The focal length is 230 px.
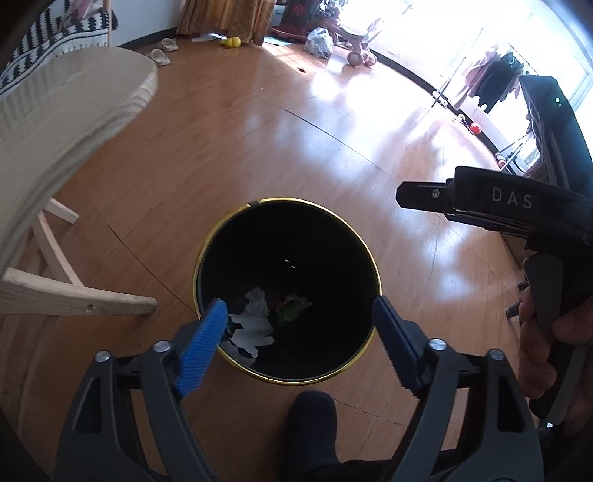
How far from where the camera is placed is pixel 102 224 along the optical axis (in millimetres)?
450

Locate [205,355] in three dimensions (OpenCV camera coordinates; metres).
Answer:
(-0.038, 0.048, 0.082)

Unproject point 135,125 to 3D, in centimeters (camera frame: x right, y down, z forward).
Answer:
(-61.6, -43.7, 62.3)

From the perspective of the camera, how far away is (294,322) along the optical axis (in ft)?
1.524

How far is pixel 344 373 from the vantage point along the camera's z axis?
0.477 metres

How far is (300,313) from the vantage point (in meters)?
0.476

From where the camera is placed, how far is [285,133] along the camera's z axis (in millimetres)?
795

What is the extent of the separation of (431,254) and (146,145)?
108.4 centimetres

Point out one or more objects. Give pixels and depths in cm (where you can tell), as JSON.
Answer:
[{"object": "black gold-rimmed trash bin", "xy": [208, 244], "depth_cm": 26.1}, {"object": "light wooden table", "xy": [55, 122]}]

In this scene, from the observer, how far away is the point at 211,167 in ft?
2.067

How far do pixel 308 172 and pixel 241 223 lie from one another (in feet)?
1.548

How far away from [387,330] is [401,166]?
1027 millimetres

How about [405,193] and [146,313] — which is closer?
[405,193]

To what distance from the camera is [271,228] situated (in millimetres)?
379

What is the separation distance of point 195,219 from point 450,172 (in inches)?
54.02

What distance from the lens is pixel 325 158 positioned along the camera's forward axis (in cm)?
78.8

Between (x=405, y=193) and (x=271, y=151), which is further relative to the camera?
(x=271, y=151)

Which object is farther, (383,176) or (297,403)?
(383,176)
